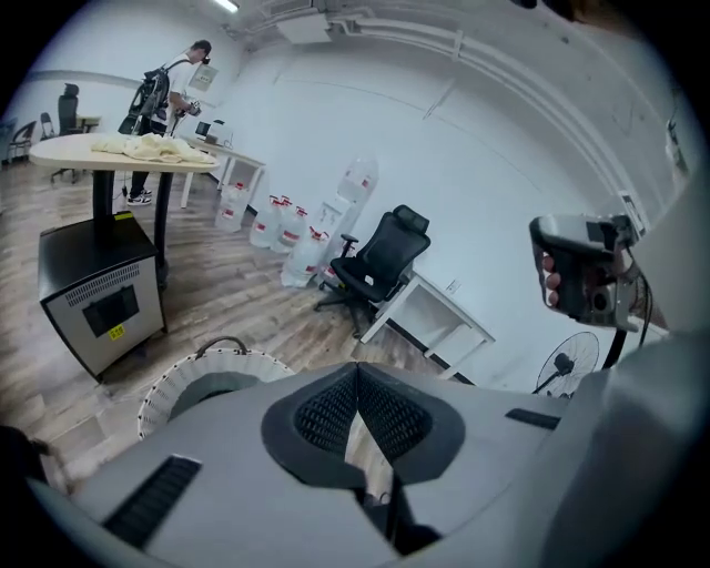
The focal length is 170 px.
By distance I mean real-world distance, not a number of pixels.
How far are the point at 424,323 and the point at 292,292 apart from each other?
1413 mm

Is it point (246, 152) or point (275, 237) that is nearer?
point (275, 237)

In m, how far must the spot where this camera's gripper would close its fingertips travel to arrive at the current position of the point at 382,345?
1.548

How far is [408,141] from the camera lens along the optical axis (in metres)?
1.488

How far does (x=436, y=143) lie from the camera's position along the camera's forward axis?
1404 millimetres

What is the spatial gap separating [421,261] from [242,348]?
170.1 cm

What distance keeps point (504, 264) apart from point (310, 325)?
2.010 metres

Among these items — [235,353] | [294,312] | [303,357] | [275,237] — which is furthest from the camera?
[275,237]

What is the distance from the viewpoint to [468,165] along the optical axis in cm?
135.4

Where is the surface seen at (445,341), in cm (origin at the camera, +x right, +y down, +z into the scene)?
(99.8, 68.2, 164.7)

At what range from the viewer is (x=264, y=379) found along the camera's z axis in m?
0.512

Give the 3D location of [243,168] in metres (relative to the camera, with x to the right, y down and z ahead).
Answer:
(-1.970, -1.978, 2.316)

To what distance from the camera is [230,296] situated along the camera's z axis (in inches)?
40.99

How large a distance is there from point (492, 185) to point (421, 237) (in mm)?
1000

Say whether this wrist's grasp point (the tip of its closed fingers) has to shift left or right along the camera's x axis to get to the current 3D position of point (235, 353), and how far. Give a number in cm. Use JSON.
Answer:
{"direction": "left", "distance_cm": 37.2}

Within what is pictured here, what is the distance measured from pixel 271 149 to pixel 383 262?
245.3 cm

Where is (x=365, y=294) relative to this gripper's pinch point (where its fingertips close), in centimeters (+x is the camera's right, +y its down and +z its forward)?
(7.2, 5.8, 111.1)

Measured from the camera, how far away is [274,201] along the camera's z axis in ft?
5.279

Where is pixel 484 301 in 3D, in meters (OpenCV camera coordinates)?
(1.405, 0.238, 1.543)

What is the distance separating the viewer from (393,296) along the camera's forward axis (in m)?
1.486

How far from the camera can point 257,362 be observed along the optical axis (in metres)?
0.471

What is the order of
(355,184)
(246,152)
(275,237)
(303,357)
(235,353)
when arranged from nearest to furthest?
(235,353) → (303,357) → (355,184) → (275,237) → (246,152)

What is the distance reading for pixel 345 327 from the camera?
1.477 meters

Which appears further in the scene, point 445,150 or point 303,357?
point 445,150

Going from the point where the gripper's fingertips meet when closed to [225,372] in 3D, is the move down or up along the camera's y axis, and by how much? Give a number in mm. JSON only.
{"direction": "down", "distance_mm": 270}

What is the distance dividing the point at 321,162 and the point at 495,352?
10.376 ft

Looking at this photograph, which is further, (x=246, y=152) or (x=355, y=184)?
(x=246, y=152)
